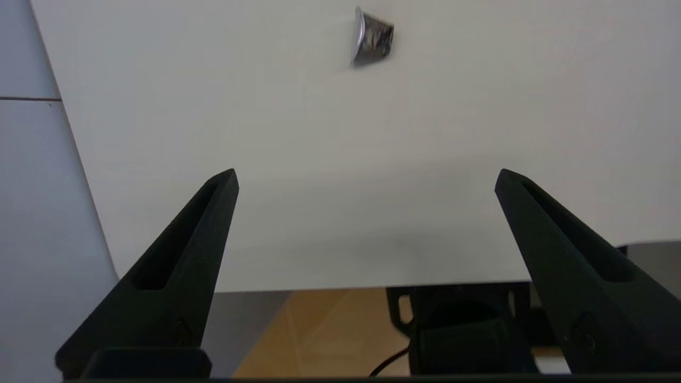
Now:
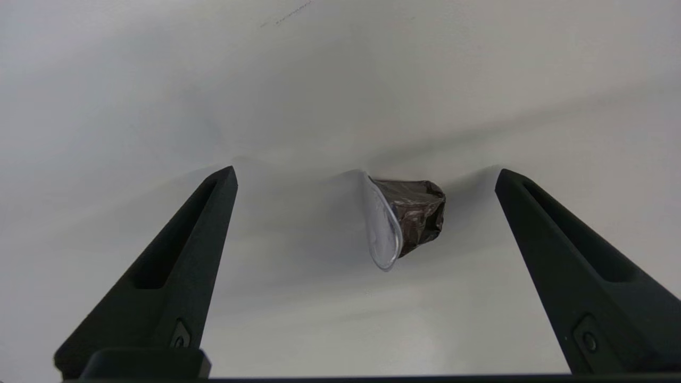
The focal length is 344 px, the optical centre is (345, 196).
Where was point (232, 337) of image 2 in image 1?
[251, 147]
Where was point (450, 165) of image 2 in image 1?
[404, 22]
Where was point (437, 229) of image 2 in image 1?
[389, 47]
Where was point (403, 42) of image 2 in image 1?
out of view
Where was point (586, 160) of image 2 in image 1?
[479, 29]
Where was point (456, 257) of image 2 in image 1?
[404, 93]
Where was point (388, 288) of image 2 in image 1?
[359, 115]
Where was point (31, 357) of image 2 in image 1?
[121, 147]
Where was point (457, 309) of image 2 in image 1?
[402, 144]
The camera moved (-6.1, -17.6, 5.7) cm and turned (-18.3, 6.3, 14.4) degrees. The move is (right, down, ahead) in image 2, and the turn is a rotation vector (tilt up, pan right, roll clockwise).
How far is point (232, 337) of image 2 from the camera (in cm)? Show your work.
Same point in image 1: (251, 147)
Lens distortion: small
With the camera's turn undone = (251, 147) rotated by (18.3, -6.3, -14.4) degrees = (172, 57)
Parallax in y = 57 - 337 = -280 px
Pixels from centre = 57 - 196 = -139 px
Depth = (focal length · move down - pixels from centre · move ahead) / parallax = (344 · (-17.6) - (-139) · 5.7) / (-280) = (-6054.4 - (-792.3)) / (-280) = -5262.1 / (-280) = 18.8 cm
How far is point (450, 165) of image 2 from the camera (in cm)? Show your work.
Same point in image 1: (404, 22)
Lens distortion: small
With the camera's turn undone = (404, 22) rotated by (18.3, -6.3, -14.4) degrees = (303, -154)
Parallax in y = -154 - 165 = -319 px
Pixels from centre = -154 - 196 = -350 px
Depth = (focal length · move down - pixels from centre · move ahead) / parallax = (344 · (-17.6) - (-350) · 5.7) / (-319) = (-6054.4 - (-1995)) / (-319) = -4059.4 / (-319) = 12.7 cm
